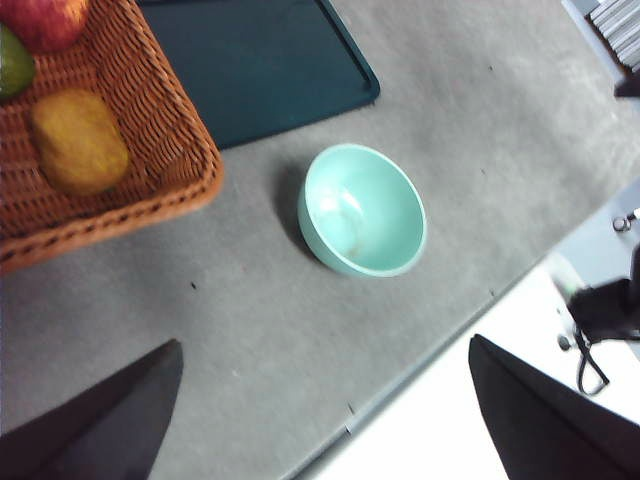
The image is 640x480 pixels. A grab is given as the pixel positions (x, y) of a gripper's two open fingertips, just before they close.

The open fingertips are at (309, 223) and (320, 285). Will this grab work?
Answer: No

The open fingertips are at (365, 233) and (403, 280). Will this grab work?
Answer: Yes

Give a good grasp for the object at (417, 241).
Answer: [[298, 275], [327, 228]]

